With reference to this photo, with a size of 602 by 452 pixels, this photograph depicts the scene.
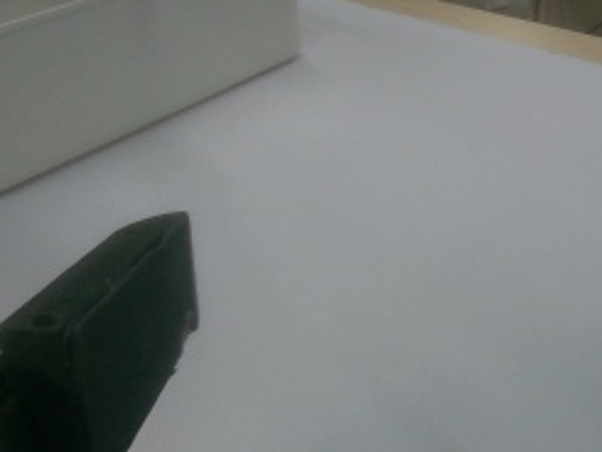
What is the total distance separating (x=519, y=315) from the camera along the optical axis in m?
0.221

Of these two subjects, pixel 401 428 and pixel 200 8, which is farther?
pixel 200 8

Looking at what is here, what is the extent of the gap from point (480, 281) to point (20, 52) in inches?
11.05

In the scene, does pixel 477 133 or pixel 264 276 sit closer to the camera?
pixel 264 276

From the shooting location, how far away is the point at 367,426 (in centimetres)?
19.8

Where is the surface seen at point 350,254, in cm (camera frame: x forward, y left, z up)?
(26.6, -2.5, -1.4)

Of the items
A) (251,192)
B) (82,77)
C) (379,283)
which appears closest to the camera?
(379,283)

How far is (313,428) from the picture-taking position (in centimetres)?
20.2

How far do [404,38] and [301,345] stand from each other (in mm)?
321

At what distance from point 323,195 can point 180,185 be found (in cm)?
8.9

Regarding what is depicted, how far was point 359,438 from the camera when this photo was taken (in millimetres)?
195

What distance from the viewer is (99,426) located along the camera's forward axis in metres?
0.067

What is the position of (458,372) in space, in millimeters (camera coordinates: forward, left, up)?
(207, -62, -58)

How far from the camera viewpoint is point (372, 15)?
0.497m

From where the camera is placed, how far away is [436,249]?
0.849 ft

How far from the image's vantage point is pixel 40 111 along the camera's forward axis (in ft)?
1.115

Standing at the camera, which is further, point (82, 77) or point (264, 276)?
point (82, 77)

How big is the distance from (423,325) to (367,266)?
4.4cm

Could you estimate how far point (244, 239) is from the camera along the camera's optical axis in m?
0.287

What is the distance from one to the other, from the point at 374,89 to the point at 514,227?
173mm

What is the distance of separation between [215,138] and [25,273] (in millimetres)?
139

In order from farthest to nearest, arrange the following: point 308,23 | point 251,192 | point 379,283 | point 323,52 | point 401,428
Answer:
point 308,23 → point 323,52 → point 251,192 → point 379,283 → point 401,428

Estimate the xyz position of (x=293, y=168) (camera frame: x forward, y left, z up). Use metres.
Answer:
(0.329, 0.003, 0.036)
